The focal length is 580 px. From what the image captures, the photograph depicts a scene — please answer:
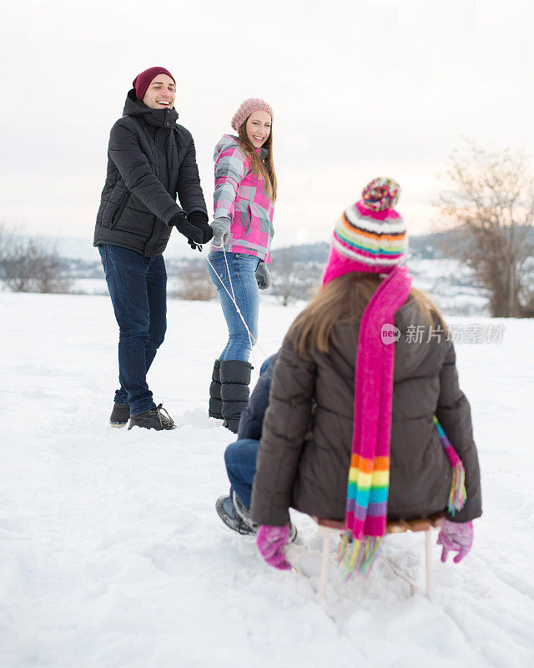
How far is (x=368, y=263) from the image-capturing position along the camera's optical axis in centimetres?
177

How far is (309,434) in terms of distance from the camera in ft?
6.01

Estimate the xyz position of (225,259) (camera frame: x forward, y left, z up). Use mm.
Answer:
(3582, 254, 459)

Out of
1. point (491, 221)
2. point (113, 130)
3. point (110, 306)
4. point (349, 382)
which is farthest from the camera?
point (491, 221)

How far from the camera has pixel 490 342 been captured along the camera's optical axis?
9.12 metres

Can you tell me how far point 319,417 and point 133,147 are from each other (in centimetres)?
223

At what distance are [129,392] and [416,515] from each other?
2199 millimetres

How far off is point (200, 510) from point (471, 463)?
3.96 ft

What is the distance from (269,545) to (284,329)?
27.2 ft

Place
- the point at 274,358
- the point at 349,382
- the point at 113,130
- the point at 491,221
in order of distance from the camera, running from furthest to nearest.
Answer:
1. the point at 491,221
2. the point at 113,130
3. the point at 274,358
4. the point at 349,382

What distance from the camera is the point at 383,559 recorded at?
2.14m

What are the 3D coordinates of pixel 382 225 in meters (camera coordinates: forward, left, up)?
(1.74, -0.34, 0.32)

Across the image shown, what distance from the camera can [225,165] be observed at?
347 cm

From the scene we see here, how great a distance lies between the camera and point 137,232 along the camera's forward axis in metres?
3.42

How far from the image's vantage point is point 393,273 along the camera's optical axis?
1.77 m

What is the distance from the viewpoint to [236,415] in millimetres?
3641

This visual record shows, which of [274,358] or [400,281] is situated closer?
[400,281]

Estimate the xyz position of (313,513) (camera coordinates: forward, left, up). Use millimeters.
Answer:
(1795, -143, -554)

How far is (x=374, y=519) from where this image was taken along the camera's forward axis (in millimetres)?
1711

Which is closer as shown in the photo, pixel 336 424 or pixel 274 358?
pixel 336 424

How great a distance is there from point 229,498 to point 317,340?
97 centimetres

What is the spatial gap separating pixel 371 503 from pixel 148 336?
2.25m

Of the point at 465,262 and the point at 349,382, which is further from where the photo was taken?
the point at 465,262
